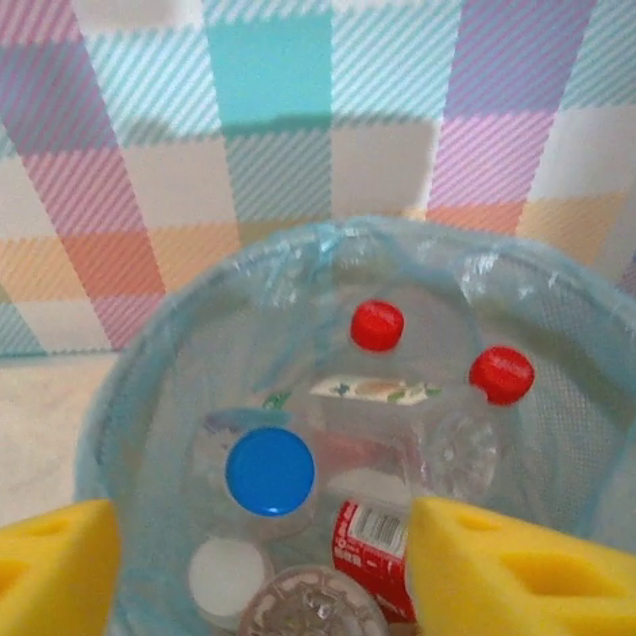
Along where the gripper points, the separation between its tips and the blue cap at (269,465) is 8.2 cm.
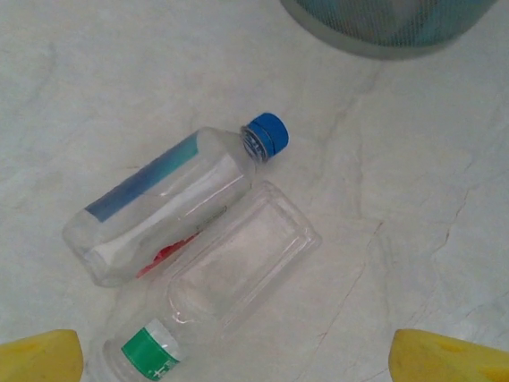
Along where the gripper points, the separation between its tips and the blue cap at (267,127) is 18.1 cm.
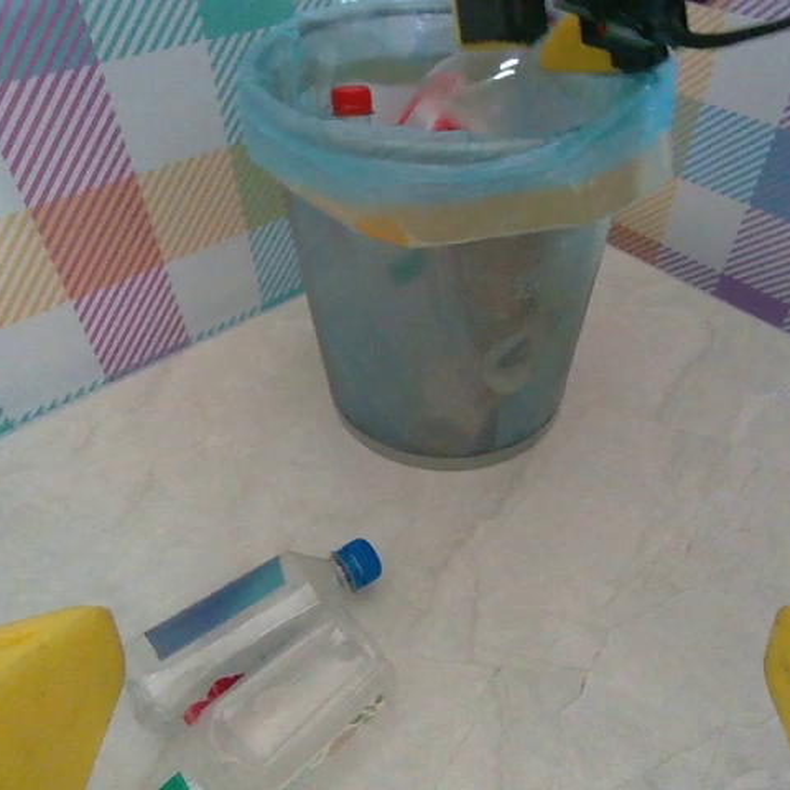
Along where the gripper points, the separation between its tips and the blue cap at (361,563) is 26.6 cm.
